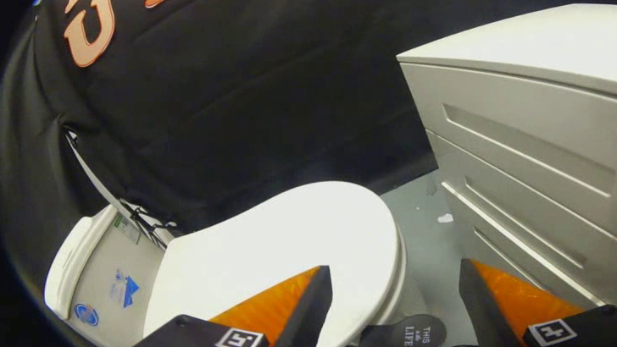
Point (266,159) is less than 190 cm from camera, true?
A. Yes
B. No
A
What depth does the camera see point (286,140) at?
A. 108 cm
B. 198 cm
A
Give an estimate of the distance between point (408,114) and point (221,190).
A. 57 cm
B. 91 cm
B
